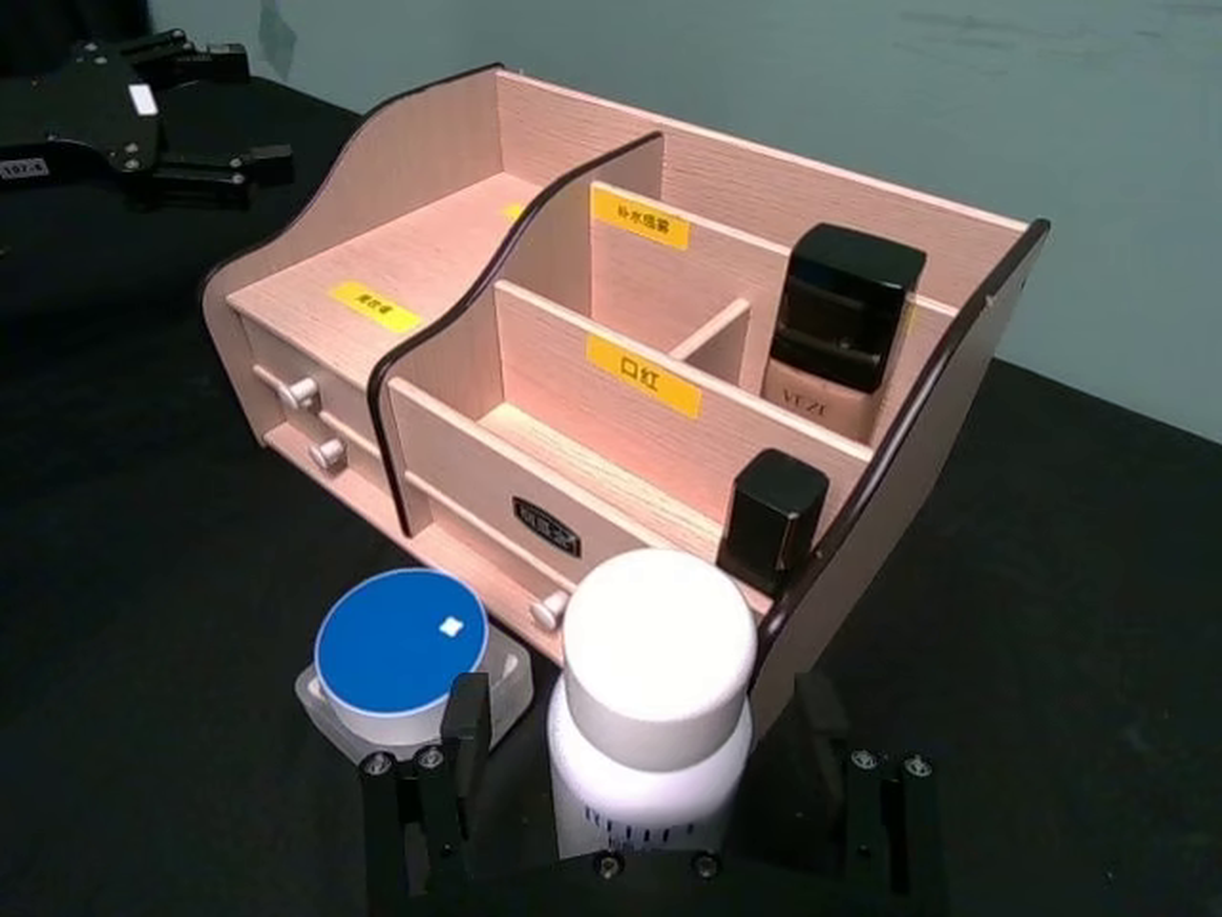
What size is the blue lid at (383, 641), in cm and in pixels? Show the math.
Physical size ≈ 5.3 cm
Endpoints: (316, 641), (485, 641)
Size in the image = 485 - 316 = 169 px
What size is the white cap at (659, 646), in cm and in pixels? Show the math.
Physical size ≈ 4.1 cm
Endpoints: (659, 549), (659, 768)
Size in the image = 768 - 549 = 219 px
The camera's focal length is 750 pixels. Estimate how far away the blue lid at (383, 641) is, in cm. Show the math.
Distance = focal length × physical size / size in the image = 750 × 5.3 / 169 = 23.5 cm
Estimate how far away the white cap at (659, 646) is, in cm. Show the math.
Distance = focal length × physical size / size in the image = 750 × 4.1 / 219 = 14.0 cm
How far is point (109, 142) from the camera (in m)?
0.33
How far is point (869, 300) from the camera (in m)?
0.22
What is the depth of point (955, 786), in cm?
25.6
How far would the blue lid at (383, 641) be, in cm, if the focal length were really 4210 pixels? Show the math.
Distance = focal length × physical size / size in the image = 4210 × 5.3 / 169 = 132.0 cm
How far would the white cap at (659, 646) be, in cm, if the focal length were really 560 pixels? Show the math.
Distance = focal length × physical size / size in the image = 560 × 4.1 / 219 = 10.5 cm
